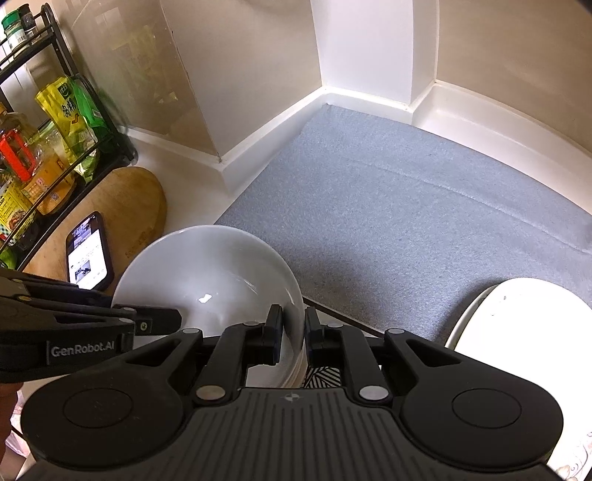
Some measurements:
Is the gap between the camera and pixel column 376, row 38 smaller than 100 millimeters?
No

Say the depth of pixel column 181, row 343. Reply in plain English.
It's roughly 79 millimeters from the lens.

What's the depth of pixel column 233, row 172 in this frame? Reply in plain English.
Around 324 millimeters.

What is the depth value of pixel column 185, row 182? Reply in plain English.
About 382 millimeters from the camera.

